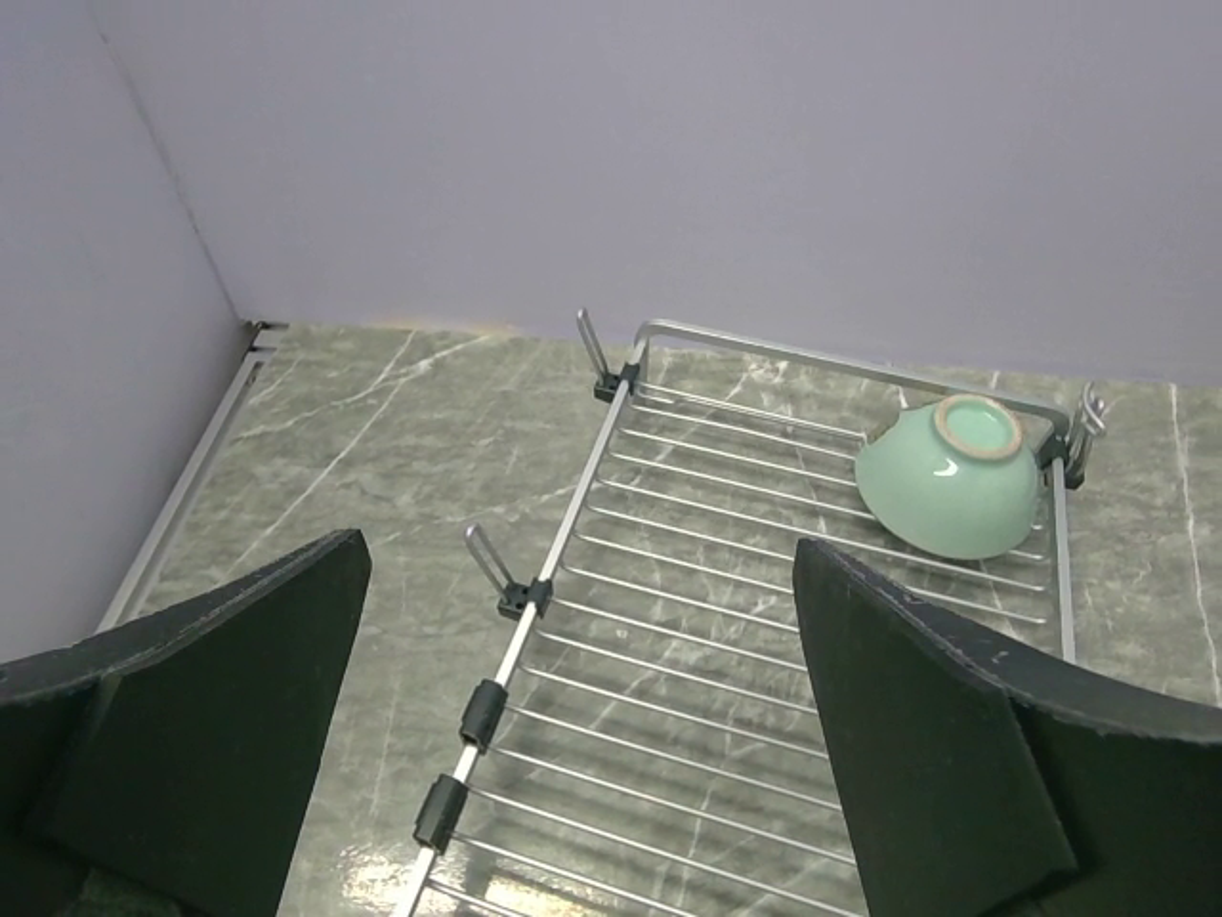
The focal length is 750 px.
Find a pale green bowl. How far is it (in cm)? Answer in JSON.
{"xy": [948, 478], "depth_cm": 45.4}
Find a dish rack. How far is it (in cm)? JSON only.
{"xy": [655, 778], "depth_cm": 43.4}
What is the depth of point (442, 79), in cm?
50.2
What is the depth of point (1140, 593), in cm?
50.9
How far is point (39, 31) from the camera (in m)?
0.455
